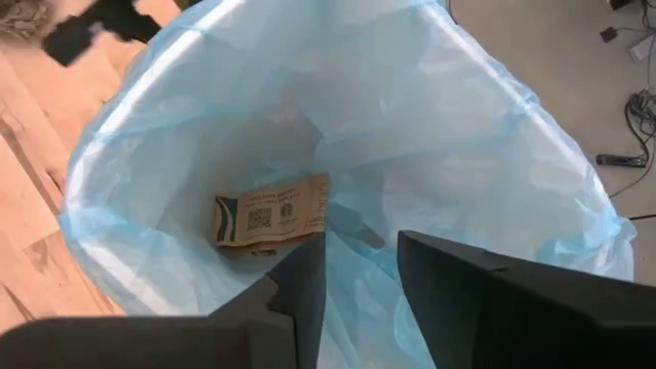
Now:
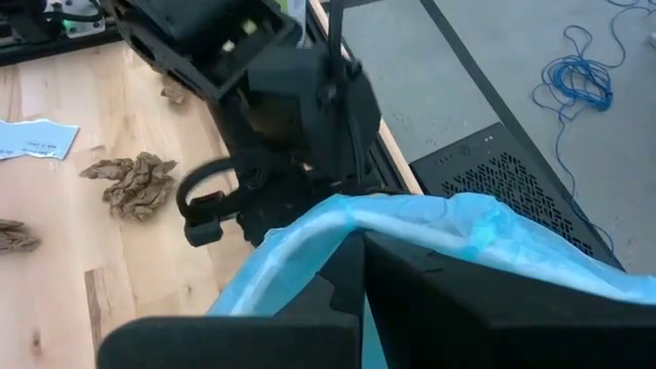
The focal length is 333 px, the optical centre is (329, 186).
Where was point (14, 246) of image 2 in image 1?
out of view
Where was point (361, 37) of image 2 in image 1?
out of view
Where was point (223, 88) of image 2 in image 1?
moved
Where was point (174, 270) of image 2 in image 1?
[82, 87]
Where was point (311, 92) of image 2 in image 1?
moved
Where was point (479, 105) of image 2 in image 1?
out of view
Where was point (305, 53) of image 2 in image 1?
moved
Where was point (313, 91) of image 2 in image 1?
moved
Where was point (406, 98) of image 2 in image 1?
out of view
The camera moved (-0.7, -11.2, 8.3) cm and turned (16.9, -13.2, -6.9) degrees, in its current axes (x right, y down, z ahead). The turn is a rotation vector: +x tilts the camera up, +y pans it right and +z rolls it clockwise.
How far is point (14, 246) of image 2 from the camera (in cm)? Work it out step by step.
In image 1: out of view, so can't triangulate
Depth ≈ 36.3 cm
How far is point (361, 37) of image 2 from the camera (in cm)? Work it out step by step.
In image 1: out of view, so can't triangulate
Depth ≈ 158.5 cm
